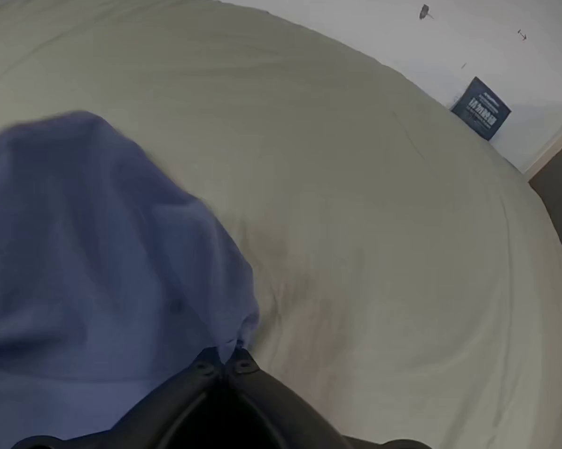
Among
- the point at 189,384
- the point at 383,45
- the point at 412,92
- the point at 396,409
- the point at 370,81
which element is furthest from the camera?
the point at 383,45

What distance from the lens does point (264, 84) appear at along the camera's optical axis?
275mm

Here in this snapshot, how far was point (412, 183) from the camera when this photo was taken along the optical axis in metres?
0.272

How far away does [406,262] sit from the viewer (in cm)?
20.8

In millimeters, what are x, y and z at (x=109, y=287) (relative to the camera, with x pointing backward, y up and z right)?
(-118, -34, -90)

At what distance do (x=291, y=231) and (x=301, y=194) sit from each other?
0.035 metres

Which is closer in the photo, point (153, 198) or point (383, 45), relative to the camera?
point (153, 198)

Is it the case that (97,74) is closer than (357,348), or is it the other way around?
(357,348)

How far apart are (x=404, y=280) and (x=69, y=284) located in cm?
22.9

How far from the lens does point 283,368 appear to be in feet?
0.445

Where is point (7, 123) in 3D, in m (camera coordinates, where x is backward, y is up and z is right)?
(-0.137, 0.098, -0.234)

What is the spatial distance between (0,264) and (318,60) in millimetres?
473

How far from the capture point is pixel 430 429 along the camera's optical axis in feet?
0.469

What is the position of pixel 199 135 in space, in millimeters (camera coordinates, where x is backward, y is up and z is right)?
(-198, 72, -62)

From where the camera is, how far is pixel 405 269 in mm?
204

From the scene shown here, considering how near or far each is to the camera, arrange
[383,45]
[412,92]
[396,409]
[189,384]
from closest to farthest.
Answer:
[189,384] → [396,409] → [412,92] → [383,45]

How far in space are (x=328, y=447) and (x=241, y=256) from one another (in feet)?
0.384

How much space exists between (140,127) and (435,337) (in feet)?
0.948

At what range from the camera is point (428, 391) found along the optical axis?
0.158 metres

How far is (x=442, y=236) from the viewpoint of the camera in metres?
0.246

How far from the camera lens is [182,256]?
0.138m

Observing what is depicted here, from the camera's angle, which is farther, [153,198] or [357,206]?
[357,206]

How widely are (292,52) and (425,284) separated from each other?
374 millimetres
